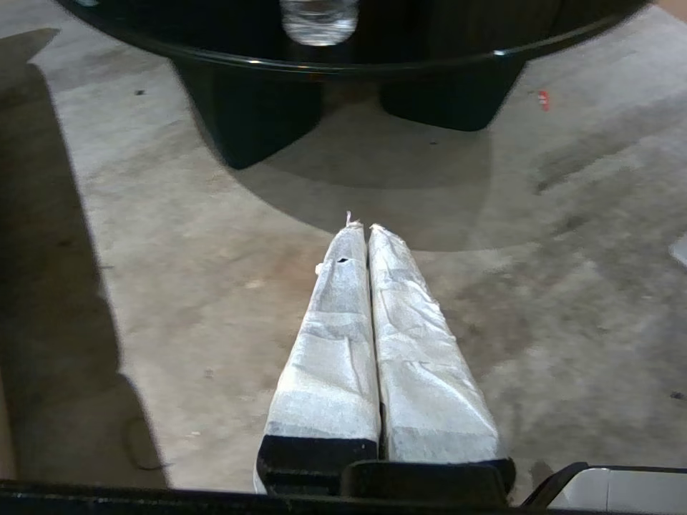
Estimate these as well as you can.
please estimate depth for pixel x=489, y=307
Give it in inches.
30.5
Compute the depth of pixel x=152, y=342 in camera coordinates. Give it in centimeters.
73.2
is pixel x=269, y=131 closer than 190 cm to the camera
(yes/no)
yes
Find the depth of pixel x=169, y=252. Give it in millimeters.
821
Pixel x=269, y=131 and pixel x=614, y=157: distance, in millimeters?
695
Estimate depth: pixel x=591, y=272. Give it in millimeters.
816
